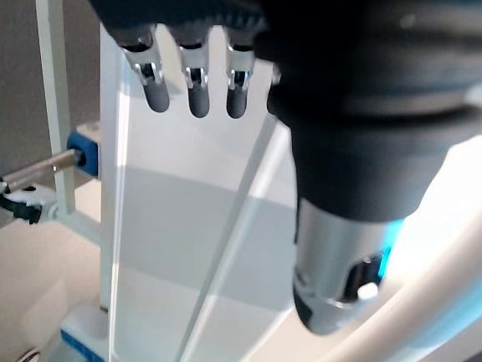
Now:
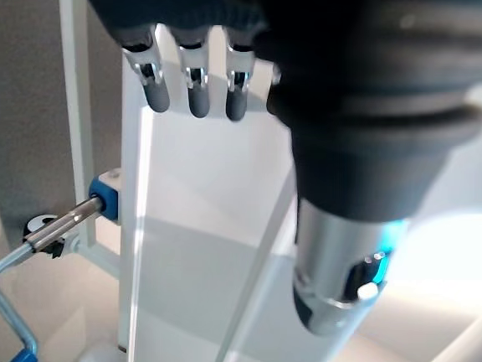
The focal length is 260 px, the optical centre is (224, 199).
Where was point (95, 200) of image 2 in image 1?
[74, 152]
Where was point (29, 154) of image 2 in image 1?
[0, 114]
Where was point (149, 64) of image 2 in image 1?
on the gripper
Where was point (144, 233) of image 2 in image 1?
[126, 180]
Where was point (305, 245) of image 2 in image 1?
on the gripper
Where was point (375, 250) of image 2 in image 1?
on the gripper
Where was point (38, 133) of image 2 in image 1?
[9, 91]
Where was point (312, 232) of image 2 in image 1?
on the gripper
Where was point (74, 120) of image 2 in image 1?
[48, 75]
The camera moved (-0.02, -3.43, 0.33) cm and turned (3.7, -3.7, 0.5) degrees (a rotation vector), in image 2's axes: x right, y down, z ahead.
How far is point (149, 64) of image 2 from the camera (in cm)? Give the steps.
In image 1: it moves with the camera, so can't triangulate
Estimated depth ≈ 13.4 cm
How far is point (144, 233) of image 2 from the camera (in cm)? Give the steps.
In image 1: (126, 180)
Lens distortion: small
Corrected for the turn = (126, 180) rotated by (-3.7, 3.7, -0.5) degrees = (145, 198)
Shift in y = 198 - 233 = -35 px
Pixels from centre = 198 - 199 = -1 px
Depth = (focal length · move down - pixels from centre · move ahead) / shift = (260 · (-3.43) - (-1) · 0.33) / (-35) = (-891.8 - (-0.33)) / (-35) = -891.47 / (-35) = 25.5 cm
